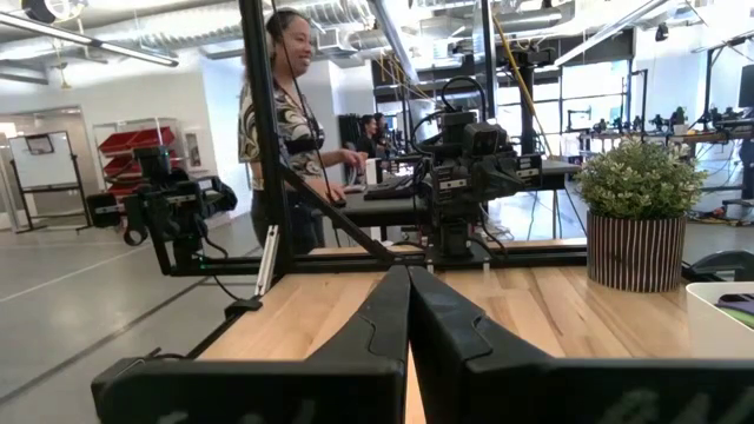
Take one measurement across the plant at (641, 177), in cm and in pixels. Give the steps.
Physical span ≈ 11.8 cm
Edge pixels: (636, 219), (645, 144)
Span in pixels = √((645 − 636)² + (219 − 144)²) = 76 px
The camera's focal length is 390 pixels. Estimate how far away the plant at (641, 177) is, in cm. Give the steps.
Distance = focal length × physical span ÷ span in pixels = 390 × 11.8 ÷ 76 = 60.6 cm
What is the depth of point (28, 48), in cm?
463.9
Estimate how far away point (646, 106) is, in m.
4.659
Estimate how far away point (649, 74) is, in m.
4.630
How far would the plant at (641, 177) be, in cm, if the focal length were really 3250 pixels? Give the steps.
Distance = focal length × physical span ÷ span in pixels = 3250 × 11.8 ÷ 76 = 504.6 cm
